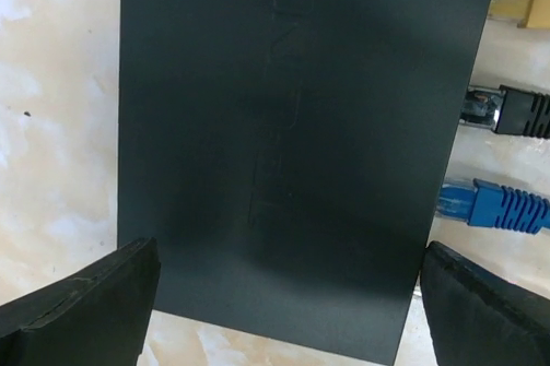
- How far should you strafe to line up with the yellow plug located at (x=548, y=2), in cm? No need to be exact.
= 7 right
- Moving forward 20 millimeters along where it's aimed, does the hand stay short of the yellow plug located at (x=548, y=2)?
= yes
